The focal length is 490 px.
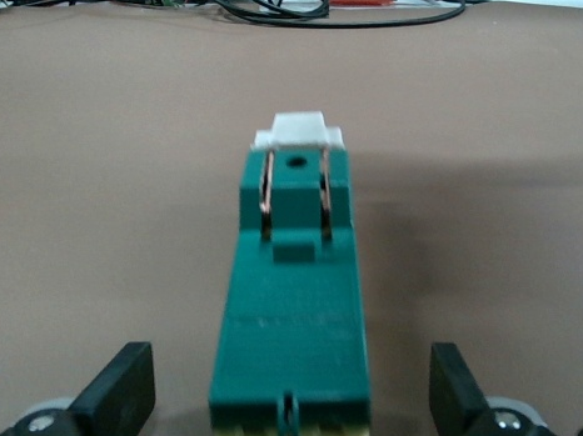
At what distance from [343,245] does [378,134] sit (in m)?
0.152

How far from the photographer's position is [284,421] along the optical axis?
132 millimetres

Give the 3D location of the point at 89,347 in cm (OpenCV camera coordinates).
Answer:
(-7.3, 4.7, 18.5)

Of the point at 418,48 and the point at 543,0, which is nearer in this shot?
the point at 418,48

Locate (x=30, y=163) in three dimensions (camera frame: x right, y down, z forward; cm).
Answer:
(-15.2, -3.3, 29.5)

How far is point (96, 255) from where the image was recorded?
0.741 feet

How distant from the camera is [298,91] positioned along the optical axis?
1.196ft

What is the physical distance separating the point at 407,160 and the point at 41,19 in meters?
0.477

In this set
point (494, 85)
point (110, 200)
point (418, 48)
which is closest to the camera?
point (110, 200)

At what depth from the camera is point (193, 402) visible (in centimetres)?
16.4

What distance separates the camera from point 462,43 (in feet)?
1.461

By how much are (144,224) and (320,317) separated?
0.126 metres

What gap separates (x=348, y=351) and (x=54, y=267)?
0.476 ft

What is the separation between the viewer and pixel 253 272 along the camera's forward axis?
0.544ft

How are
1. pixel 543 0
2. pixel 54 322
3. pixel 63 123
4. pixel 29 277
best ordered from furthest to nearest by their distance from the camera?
1. pixel 543 0
2. pixel 63 123
3. pixel 29 277
4. pixel 54 322

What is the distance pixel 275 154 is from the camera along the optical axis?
19.7 cm

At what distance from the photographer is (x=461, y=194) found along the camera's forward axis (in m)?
0.248

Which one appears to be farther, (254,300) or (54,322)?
(54,322)

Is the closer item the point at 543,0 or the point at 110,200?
the point at 110,200

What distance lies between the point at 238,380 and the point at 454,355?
0.061 meters

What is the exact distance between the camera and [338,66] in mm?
403

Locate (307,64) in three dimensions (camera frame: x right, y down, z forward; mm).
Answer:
(14, -132, 411)

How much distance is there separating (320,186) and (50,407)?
4.51 inches
